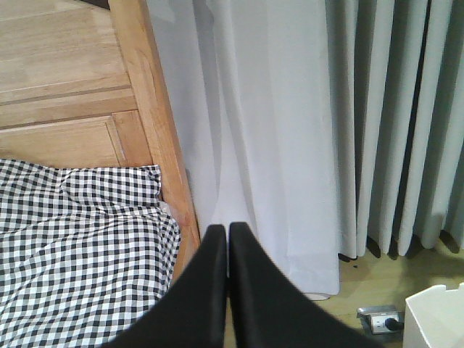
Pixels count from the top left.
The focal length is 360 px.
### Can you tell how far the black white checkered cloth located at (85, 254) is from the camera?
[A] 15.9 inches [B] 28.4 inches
[B]

